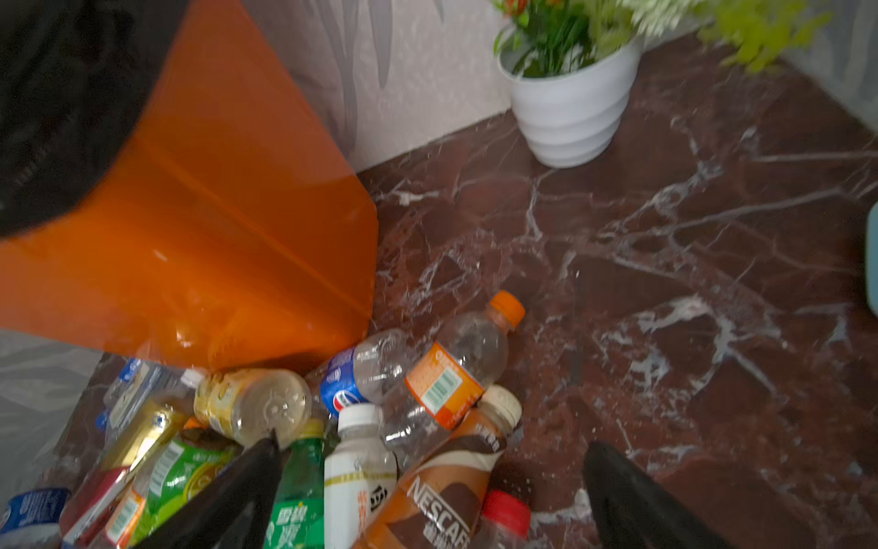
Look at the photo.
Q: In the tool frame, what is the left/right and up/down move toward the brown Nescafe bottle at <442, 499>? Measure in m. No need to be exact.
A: You'd move 0.01 metres to the right and 0.12 metres down.
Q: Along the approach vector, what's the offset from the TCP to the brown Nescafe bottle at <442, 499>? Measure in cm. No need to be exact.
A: 5 centimetres more.
